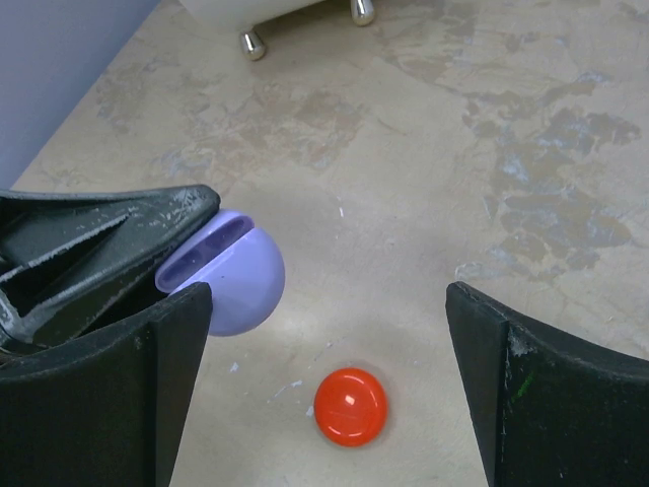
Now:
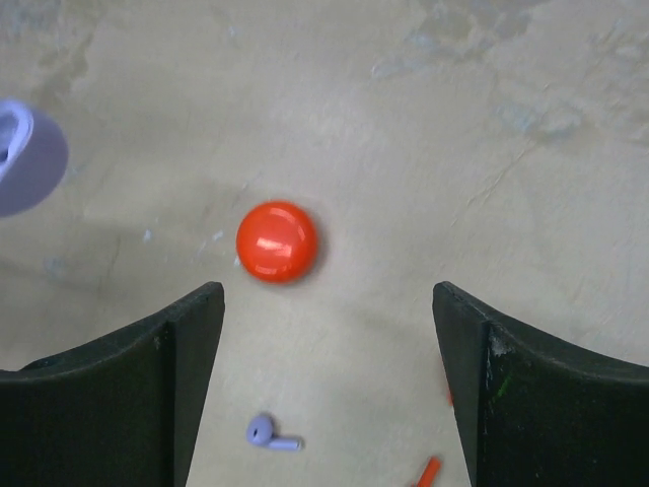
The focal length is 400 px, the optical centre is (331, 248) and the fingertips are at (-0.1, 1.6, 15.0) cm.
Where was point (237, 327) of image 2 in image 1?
[303, 482]
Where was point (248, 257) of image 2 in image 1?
[323, 416]
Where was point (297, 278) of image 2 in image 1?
[364, 445]
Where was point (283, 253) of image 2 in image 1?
[356, 419]
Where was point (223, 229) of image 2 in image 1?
[302, 379]
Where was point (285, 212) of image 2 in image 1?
[361, 381]
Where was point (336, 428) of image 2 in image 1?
out of view
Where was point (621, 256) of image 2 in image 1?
out of view
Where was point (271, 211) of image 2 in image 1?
[348, 378]
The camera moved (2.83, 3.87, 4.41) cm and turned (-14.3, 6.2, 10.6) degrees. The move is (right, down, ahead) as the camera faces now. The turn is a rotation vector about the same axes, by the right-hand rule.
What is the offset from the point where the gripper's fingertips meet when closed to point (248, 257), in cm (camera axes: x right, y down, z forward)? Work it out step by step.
Same point in image 1: (323, 416)
Lens distortion: small
Corrected for the turn = (323, 416) rotated by (14.3, -6.2, -10.6) degrees = (302, 311)
Disparity in x = 302 - 248 = 54 px
Pixels from centre = 302 - 331 = -29 px
Depth = (focal length * move right - pixels from centre * move ahead) / disparity = (400 * 2.83 - (-29) * 4.41) / 54 = (1132 - (-127.89)) / 54 = 1259.89 / 54 = 23.3 cm
Right of the camera = (x - centre x) * depth / focal length = (248 - 331) * 23.3 / 400 = -4.8 cm
Down from the camera = (y - centre y) * depth / focal length = (257 - 248) * 23.3 / 400 = 0.5 cm
From the fingertips = (right, down, depth) - fingertips = (-4.8, 0.5, 23.3) - (-0.1, 1.6, 15.0) = (-4.7, -1.1, 8.3) cm
Between the fingers? no
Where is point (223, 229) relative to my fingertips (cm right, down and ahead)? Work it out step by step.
Same point in image 1: (302, 379)
Lens distortion: small
Corrected for the turn = (302, 379) rotated by (14.3, -6.2, -10.6) degrees = (275, 283)
Disparity in y = 283 - 229 = 54 px
Pixels from centre = 283 - 248 = 35 px
Depth = (focal length * move down - pixels from centre * move ahead) / disparity = (400 * 3.87 - 35 * 4.41) / 54 = (1548 - 154.35) / 54 = 1393.65 / 54 = 25.8 cm
Right of the camera = (x - centre x) * depth / focal length = (223 - 331) * 25.8 / 400 = -7.0 cm
Down from the camera = (y - centre y) * depth / focal length = (229 - 248) * 25.8 / 400 = -1.2 cm
From the fingertips = (right, down, depth) - fingertips = (-7.0, -1.2, 25.8) - (-0.1, 1.6, 15.0) = (-6.9, -2.8, 10.8) cm
Between the fingers? no
